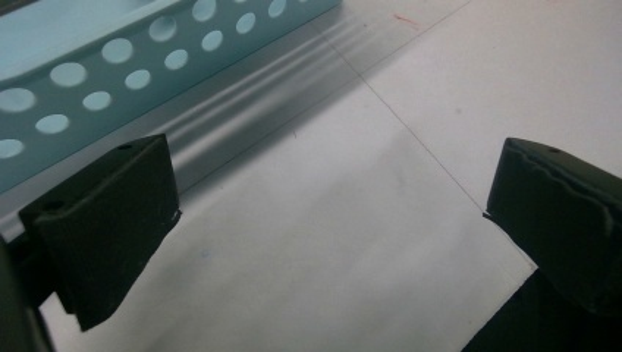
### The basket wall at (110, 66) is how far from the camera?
Roughly 9.8 cm from the viewpoint.

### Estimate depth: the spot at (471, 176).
13.5 cm from the camera.

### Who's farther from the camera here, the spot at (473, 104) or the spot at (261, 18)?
I'd go with the spot at (473, 104).

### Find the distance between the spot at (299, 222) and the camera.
Looks like 12.3 cm.

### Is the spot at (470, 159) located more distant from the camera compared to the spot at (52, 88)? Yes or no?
Yes.

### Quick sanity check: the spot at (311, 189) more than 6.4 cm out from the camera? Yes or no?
Yes.

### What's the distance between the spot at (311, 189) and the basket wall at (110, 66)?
My estimate is 7.9 cm.

